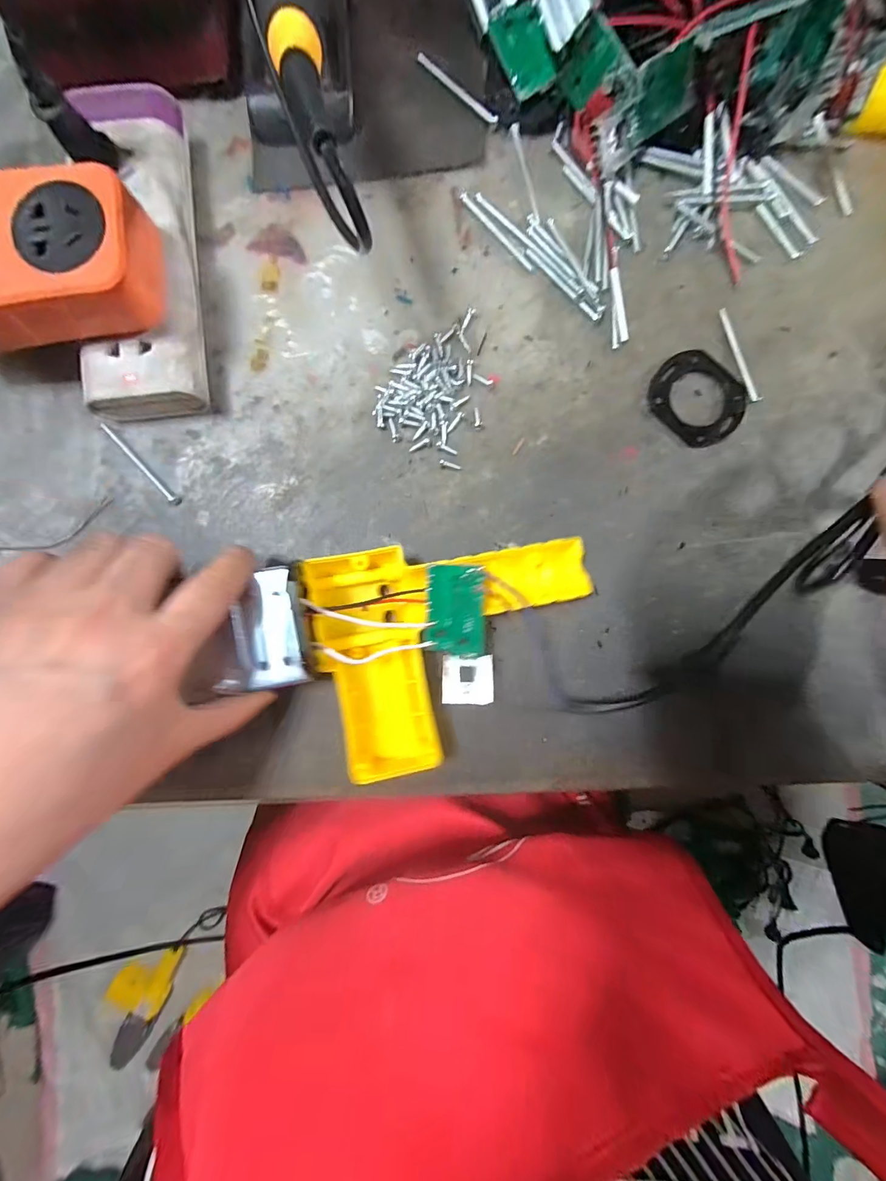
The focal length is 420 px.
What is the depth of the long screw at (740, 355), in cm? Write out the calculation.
Edge pixels: (719, 309), (756, 403)
Physical size ≈ 6.2 cm
Size in pixels = √((756 - 719)² + (403 - 309)²) = 101 px
Distance = focal length · physical size / size in pixels = 420 · 6.2 / 101 = 25.8 cm
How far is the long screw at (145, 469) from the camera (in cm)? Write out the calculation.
Edge pixels: (100, 422), (179, 505)
Physical size ≈ 6.7 cm
Size in pixels = √((179 - 100)² + (505 - 422)²) = 115 px
Distance = focal length · physical size / size in pixels = 420 · 6.7 / 115 = 24.5 cm
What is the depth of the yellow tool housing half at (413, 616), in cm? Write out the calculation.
Edge pixels: (299, 585), (594, 587)
Physical size ≈ 16.4 cm
Size in pixels = √((594 - 299)² + (587 - 585)²) = 295 px
Distance = focal length · physical size / size in pixels = 420 · 16.4 / 295 = 23.3 cm
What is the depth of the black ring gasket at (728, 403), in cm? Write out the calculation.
Edge pixels: (660, 366), (733, 432)
Physical size ≈ 6.1 cm
Size in pixels = √((733 - 660)² + (432 - 366)²) = 98 px
Distance = focal length · physical size / size in pixels = 420 · 6.1 / 98 = 26.1 cm
